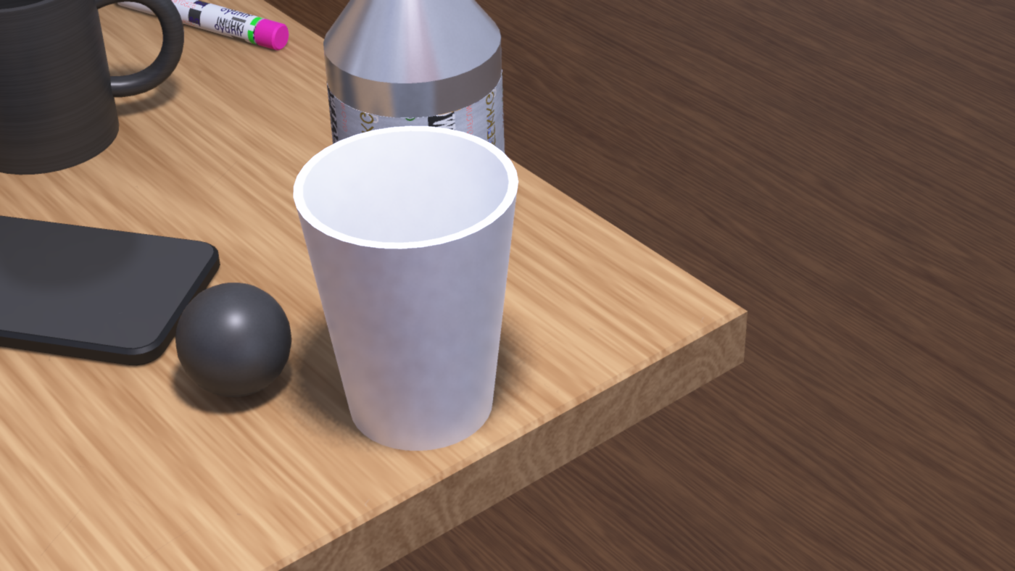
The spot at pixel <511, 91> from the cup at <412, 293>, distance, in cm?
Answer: 195.1 cm.
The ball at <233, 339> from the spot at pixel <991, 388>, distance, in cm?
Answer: 146.2 cm.
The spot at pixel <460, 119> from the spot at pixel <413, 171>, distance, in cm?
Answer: 3.6 cm.
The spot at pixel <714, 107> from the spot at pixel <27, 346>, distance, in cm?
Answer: 186.2 cm.
